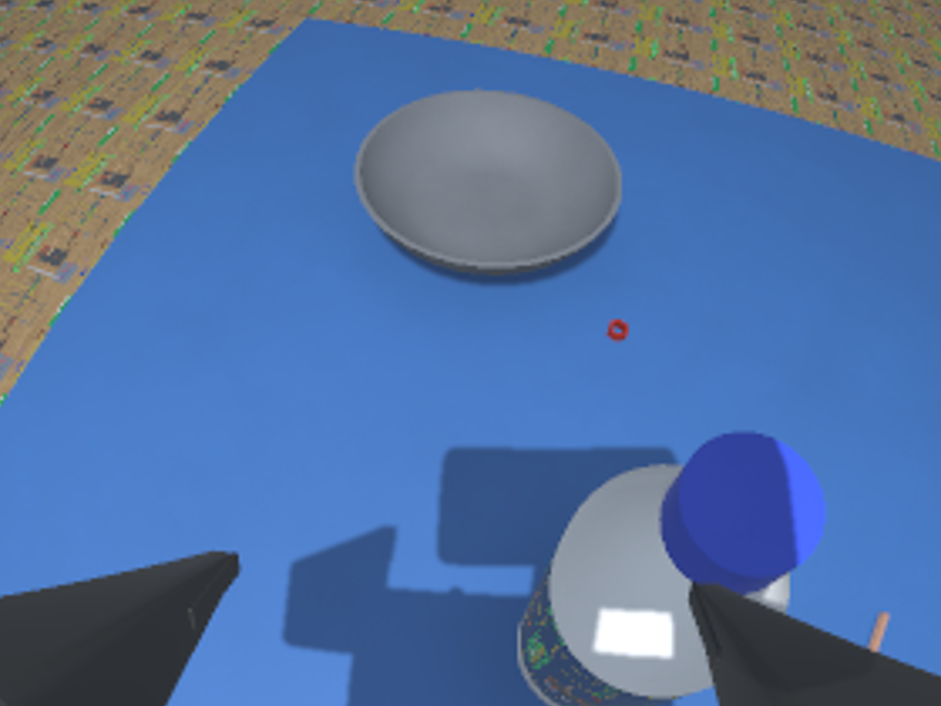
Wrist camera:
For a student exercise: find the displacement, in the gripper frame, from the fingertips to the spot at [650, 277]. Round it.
Right: 0.07 m, then up: 0.02 m, then forward: 0.27 m.
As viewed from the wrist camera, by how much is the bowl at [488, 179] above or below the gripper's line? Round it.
Up: 0.07 m.
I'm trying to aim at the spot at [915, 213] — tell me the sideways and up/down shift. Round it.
Right: 0.29 m, then up: 0.05 m.
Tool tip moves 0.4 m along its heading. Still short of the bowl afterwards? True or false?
False.
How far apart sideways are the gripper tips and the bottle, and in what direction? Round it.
Right: 0.03 m.
